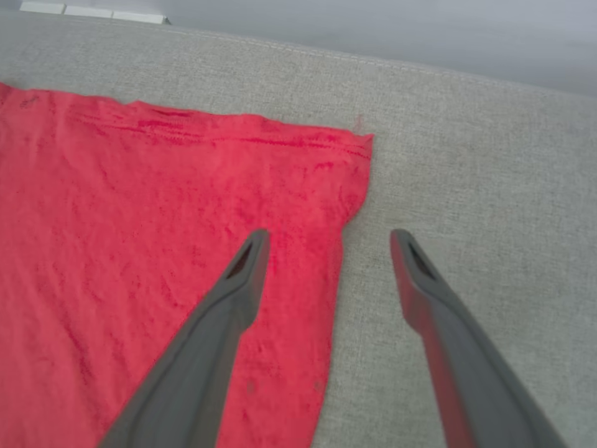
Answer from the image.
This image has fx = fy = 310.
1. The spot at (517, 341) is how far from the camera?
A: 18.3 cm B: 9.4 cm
A: 18.3 cm
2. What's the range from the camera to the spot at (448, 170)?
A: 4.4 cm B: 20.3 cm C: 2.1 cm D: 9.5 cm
B: 20.3 cm
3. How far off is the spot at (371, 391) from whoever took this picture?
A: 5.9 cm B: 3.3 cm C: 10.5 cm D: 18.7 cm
D: 18.7 cm
